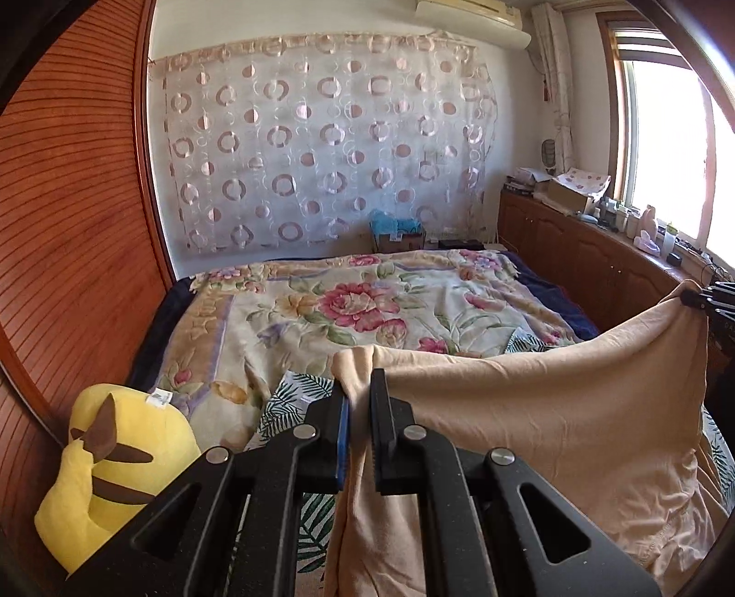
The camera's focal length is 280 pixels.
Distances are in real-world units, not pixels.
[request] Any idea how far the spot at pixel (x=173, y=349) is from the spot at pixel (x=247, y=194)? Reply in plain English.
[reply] 1.25 meters
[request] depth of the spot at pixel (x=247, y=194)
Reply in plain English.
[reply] 1.54 meters or so.
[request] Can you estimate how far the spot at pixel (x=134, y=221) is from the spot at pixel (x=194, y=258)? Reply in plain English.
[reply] Estimated: 1.15 meters.
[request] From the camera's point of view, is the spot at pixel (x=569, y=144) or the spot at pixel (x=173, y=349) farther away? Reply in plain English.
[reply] The spot at pixel (x=569, y=144) is further.
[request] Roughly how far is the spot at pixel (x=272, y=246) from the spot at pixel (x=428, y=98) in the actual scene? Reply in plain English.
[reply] Close to 1.39 meters.
